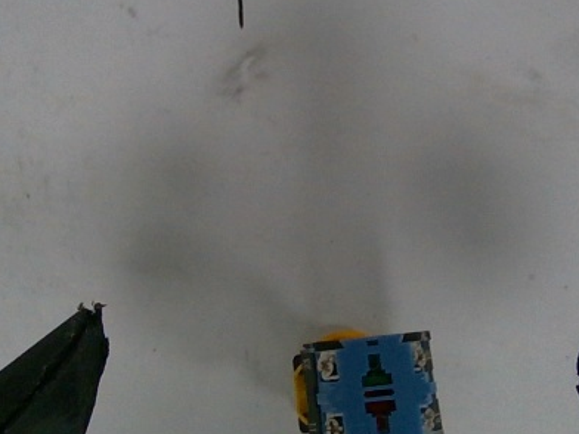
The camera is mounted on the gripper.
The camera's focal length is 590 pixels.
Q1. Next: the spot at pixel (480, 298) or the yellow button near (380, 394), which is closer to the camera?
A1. yellow button near (380, 394)

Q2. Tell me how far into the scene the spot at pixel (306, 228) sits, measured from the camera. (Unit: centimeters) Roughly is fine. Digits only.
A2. 25

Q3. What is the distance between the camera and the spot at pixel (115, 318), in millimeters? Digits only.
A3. 242

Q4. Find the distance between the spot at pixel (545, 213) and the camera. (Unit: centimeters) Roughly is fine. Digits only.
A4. 26

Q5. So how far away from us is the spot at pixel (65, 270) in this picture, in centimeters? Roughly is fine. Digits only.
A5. 25

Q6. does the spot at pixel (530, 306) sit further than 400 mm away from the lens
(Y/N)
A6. N.

